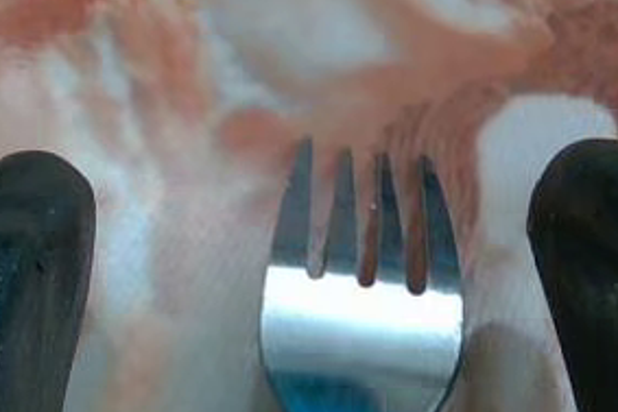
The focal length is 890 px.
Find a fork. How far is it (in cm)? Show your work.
Pixel: (361, 360)
Opposite edges: (280, 403), (442, 403)
Size in the image = 442 - 280 = 162 px
Actual size ~ 2.0 cm
Depth = focal length * actual size / size in the image = 890 * 2.0 / 162 = 11.0 cm
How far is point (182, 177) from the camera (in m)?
0.139
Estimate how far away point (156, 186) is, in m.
0.137
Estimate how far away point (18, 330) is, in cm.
7.2
